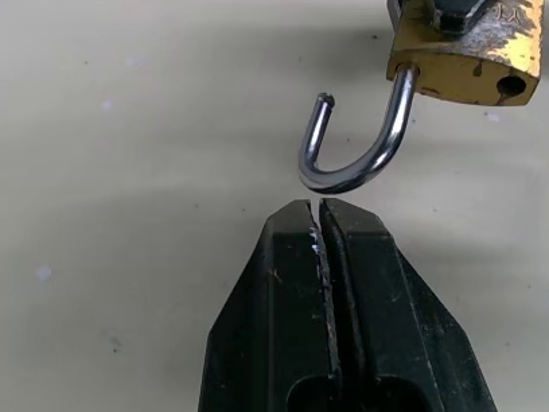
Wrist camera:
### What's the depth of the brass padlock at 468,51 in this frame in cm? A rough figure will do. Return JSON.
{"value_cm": 9}

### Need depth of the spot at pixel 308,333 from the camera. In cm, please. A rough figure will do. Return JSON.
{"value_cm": 6}

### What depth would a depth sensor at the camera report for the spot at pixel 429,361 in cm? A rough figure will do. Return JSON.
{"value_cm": 6}

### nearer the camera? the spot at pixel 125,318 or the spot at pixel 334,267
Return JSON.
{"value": "spot at pixel 334,267"}

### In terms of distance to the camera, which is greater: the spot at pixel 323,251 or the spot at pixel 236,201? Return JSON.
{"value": "spot at pixel 236,201"}

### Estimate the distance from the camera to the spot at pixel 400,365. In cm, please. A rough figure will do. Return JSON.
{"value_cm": 6}

